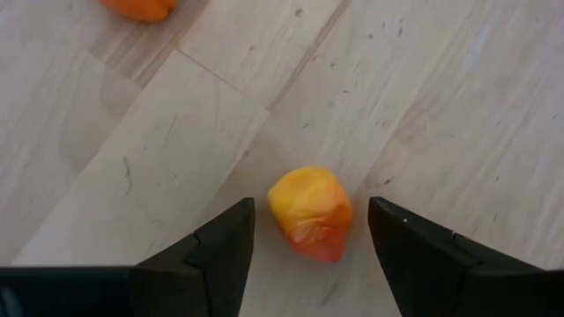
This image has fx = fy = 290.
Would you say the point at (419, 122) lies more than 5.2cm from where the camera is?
yep
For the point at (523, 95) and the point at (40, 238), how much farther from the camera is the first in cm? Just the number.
2.4
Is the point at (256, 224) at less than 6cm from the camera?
nope
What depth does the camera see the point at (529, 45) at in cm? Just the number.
13.1
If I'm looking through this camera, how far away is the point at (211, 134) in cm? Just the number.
11.4
